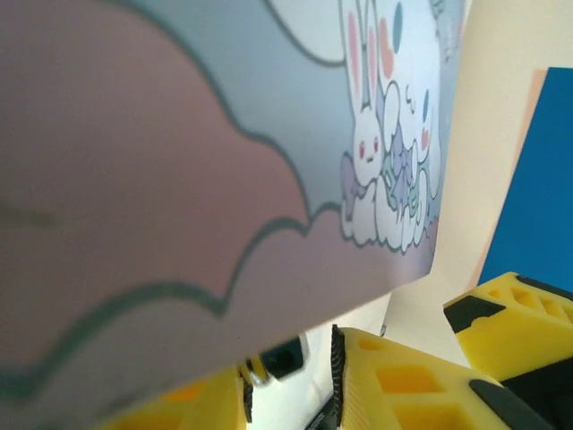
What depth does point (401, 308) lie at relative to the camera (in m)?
0.661

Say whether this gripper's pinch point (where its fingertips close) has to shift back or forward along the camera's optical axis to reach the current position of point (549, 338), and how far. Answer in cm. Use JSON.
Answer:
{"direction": "forward", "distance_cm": 5.5}

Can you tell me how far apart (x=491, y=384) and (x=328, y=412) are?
0.444 meters

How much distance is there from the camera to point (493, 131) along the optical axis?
1.872 ft

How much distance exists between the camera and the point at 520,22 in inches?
21.45

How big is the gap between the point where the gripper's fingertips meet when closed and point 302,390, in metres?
0.289

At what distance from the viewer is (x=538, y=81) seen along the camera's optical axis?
21.22 inches

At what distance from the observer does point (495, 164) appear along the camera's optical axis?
1.878 ft

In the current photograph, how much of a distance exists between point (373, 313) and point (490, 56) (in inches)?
17.95

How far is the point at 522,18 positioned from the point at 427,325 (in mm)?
530

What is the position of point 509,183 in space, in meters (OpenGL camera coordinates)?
(0.361, 0.051, -0.565)

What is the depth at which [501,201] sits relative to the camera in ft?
1.875

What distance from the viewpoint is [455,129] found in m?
0.597

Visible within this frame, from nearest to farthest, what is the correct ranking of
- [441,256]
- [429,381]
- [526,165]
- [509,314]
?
1. [429,381]
2. [509,314]
3. [526,165]
4. [441,256]

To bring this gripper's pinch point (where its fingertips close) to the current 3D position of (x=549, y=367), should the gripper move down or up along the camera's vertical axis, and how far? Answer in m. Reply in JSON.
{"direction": "down", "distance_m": 0.034}

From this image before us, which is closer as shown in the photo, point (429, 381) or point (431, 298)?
point (429, 381)

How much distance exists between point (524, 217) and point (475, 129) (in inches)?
6.37

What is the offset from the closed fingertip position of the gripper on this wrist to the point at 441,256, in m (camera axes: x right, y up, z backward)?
(0.272, -0.040, -0.527)

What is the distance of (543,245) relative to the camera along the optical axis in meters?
0.548

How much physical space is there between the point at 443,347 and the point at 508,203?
0.276 m

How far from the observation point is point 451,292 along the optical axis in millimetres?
617

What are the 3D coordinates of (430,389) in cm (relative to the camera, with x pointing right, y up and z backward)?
(2.7, -3.3, -6.7)

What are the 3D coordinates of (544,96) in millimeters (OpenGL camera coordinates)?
(398, 182, -537)

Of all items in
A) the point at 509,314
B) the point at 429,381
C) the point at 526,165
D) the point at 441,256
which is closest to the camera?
the point at 429,381

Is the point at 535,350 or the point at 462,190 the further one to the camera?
the point at 462,190

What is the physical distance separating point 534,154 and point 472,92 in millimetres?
139

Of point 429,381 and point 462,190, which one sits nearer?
point 429,381
